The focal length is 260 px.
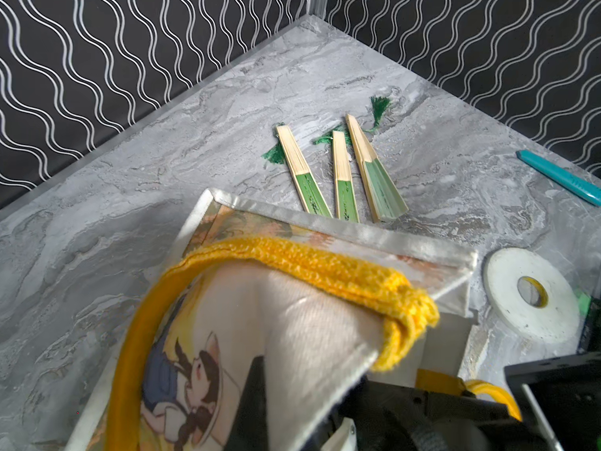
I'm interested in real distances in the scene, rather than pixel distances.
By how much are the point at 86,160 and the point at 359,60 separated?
56.4cm

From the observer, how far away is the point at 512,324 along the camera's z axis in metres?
0.382

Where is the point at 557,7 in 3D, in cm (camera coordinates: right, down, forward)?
(40.2, -32.2, 44.2)

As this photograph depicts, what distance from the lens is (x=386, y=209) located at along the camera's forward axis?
432 mm

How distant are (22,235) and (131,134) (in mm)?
210

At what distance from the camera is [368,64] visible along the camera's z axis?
577 millimetres

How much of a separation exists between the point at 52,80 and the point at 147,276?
29.1cm

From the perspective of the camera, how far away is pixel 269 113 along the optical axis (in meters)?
0.481

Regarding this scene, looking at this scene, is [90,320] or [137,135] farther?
[137,135]

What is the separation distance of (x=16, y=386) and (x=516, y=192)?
74.8cm

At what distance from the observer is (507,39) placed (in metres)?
0.499

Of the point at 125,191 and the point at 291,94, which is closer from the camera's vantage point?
the point at 125,191

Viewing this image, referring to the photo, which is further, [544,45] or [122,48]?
[544,45]

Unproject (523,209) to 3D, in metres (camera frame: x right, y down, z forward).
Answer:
(0.362, -0.026, 0.469)

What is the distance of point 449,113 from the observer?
1.780 feet

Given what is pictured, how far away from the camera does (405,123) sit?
518mm

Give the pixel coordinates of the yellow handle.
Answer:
(311, 264)

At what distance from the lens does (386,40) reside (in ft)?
2.002
